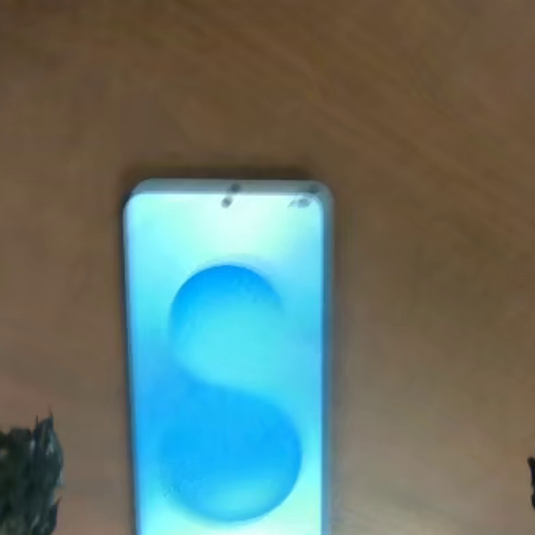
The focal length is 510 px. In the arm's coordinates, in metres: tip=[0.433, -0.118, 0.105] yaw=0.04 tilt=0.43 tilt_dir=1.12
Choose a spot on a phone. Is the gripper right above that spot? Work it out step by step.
Phone: at (228, 239)
Going straight down, the gripper lands at: (247, 351)
Gap right in the image ≈ -0.007 m
Gap up in the image ≈ 0.042 m
Image right, in the arm's axes = (cos(yaw), sin(yaw)) = (cos(0.04), sin(0.04)) = (0.999, 0.040)
Image up, in the arm's axes = (-sin(yaw), cos(yaw)) = (-0.040, 0.999)
Move = gap right × image right + gap up × image up = -0.007 × (0.999, 0.040) + 0.042 × (-0.040, 0.999) = (-0.009, 0.042) m
Target = tip + move = (0.433, -0.118) + (-0.009, 0.042) = (0.424, -0.076) m
Length of the move = √((-0.009)² + 0.042²) = 0.043 m
Lined up (within 0.02 m)? 0.043 ≥ 0.02, so no
